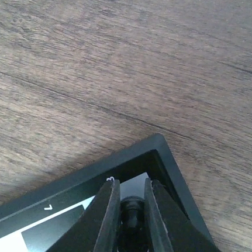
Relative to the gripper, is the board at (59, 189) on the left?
Yep
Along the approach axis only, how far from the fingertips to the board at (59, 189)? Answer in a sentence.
Along the tool axis, the board at (59, 189) sits beyond the tool tip by 8 mm.
